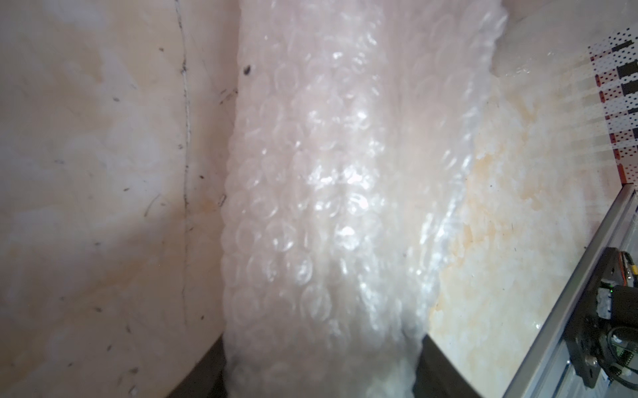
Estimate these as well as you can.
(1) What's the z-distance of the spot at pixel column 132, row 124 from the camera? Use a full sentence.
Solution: From the viewpoint of this photo, the spot at pixel column 132, row 124 is 96 mm away.
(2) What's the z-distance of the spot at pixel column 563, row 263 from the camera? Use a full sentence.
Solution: From the viewpoint of this photo, the spot at pixel column 563, row 263 is 274 mm away.
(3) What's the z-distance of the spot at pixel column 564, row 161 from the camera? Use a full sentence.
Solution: From the viewpoint of this photo, the spot at pixel column 564, row 161 is 298 mm away.
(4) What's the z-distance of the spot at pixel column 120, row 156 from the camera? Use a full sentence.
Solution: From the viewpoint of this photo, the spot at pixel column 120, row 156 is 93 mm away.
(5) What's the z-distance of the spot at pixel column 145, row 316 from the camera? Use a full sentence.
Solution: From the viewpoint of this photo, the spot at pixel column 145, row 316 is 94 mm away.
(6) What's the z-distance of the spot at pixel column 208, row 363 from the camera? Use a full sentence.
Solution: From the viewpoint of this photo, the spot at pixel column 208, row 363 is 66 mm away.
